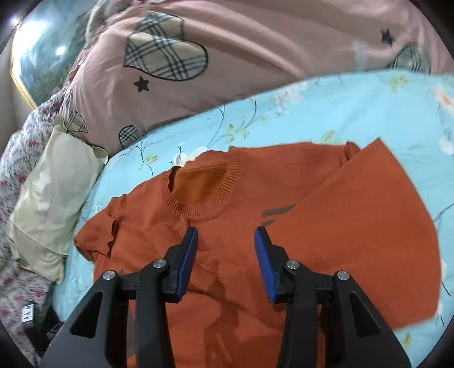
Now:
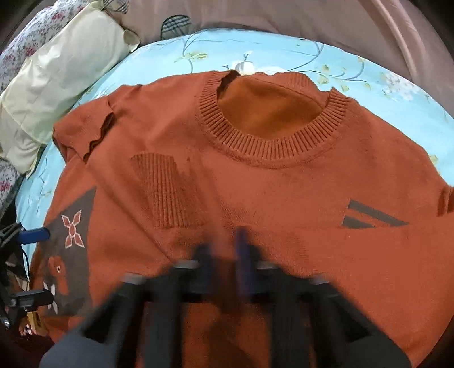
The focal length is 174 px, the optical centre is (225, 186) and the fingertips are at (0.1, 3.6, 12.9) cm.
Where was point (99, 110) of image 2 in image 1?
[105, 220]
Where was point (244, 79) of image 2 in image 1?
[180, 173]
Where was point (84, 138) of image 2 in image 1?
[103, 241]
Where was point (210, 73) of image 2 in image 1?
[162, 175]
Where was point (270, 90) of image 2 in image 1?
[195, 172]
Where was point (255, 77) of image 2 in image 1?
[185, 167]
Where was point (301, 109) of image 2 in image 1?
[217, 173]
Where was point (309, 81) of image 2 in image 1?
[215, 152]
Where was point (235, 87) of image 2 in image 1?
[177, 179]
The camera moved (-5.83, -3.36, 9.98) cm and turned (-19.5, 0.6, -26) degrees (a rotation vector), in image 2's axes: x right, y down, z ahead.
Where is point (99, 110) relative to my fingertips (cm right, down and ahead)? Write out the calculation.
Same point in image 1: (105, 220)
Lens distortion: too large to triangulate
Depth by eye ≈ 19.7 cm
Right of the camera ≈ -19.4 cm
Down from the camera ≈ -11.7 cm
Offset = (right, down, depth) - fingertips = (-19.4, -11.7, 19.7) - (0.1, 3.6, 12.9) = (-19.5, -15.3, 6.8) cm
Between the fingers? no
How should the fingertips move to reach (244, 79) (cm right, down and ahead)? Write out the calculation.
Same point in image 1: (180, 173)
Lens distortion: too large to triangulate
Depth by eye ≈ 15.5 cm
Right of the camera ≈ 2.0 cm
Down from the camera ≈ -11.1 cm
Offset = (right, down, depth) - fingertips = (2.0, -11.1, 15.5) - (0.1, 3.6, 12.9) = (1.9, -14.7, 2.6) cm
Between the fingers? no
